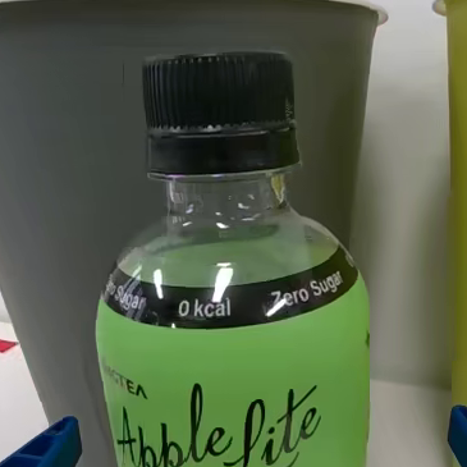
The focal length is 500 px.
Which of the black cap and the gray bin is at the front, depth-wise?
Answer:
the black cap
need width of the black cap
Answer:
approximately 2.9 cm
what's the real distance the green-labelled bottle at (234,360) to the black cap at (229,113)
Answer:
approximately 4.4 cm
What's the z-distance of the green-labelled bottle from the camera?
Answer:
approximately 8.9 cm
